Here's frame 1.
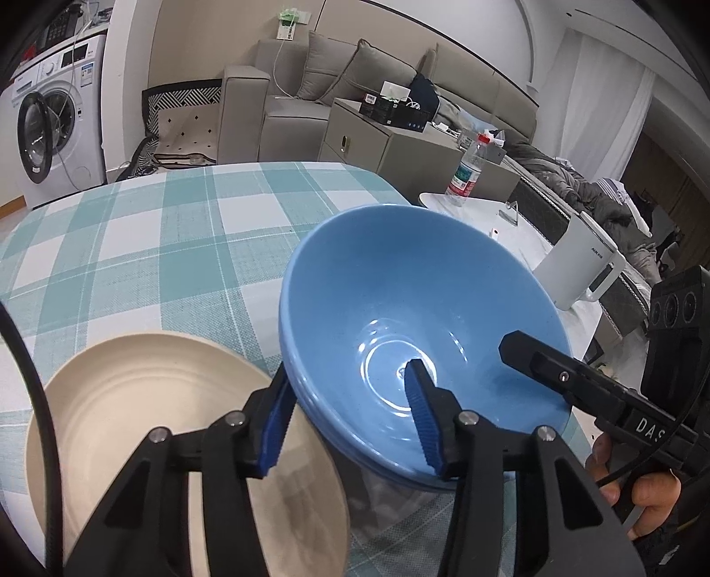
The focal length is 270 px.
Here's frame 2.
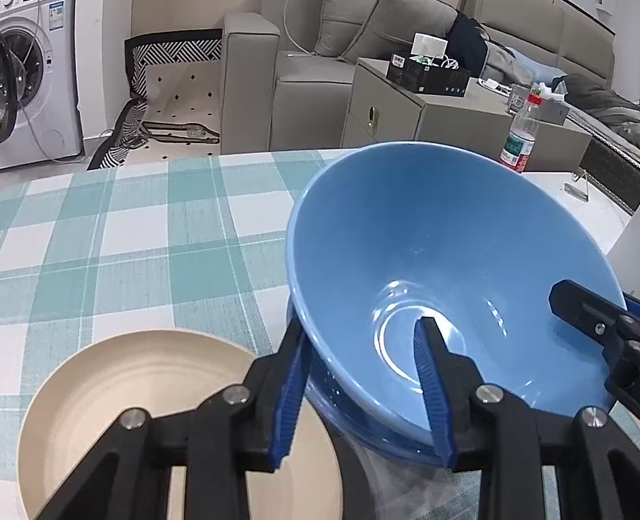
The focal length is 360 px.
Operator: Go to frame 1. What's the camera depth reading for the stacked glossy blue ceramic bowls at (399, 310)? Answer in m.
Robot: around 0.197 metres
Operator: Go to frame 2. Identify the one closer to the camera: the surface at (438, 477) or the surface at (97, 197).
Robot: the surface at (438, 477)
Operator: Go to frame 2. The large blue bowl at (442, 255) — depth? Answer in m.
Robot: around 0.208 metres
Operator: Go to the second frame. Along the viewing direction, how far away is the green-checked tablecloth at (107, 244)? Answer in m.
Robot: around 0.328 metres
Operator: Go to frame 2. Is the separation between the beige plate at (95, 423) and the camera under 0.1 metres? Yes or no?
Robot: no
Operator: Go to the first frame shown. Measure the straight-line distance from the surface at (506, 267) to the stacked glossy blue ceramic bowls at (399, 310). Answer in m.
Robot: around 0.085 metres
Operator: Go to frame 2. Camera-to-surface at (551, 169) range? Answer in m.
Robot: around 0.936 metres
